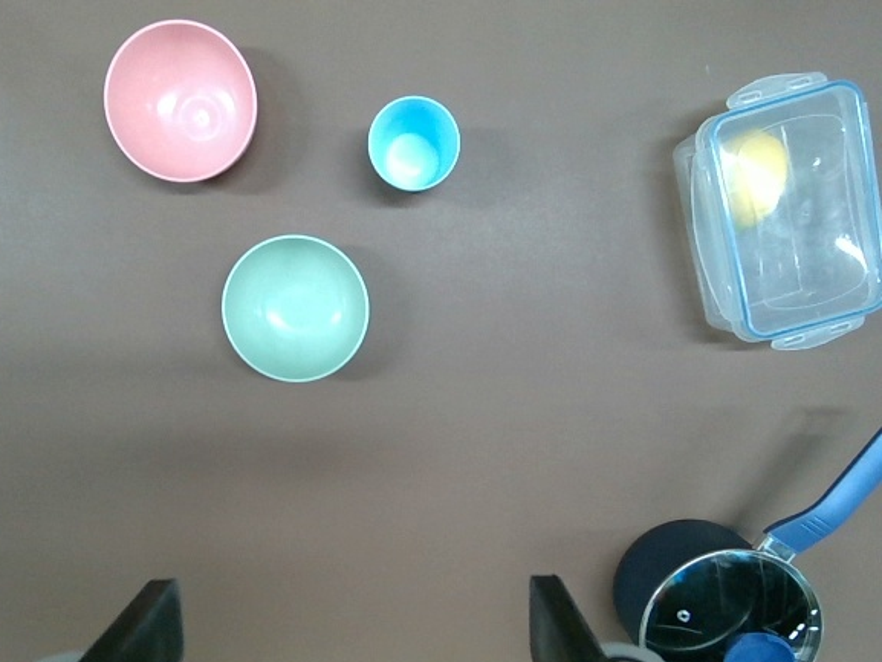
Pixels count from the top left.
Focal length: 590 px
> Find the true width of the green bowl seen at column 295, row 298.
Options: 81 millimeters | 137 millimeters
137 millimeters
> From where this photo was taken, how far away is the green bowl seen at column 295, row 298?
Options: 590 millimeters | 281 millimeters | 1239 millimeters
590 millimeters
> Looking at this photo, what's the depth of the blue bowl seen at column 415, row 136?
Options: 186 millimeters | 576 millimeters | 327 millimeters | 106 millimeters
576 millimeters
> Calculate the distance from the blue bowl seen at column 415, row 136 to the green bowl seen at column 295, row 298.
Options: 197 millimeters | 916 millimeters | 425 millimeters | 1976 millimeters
197 millimeters
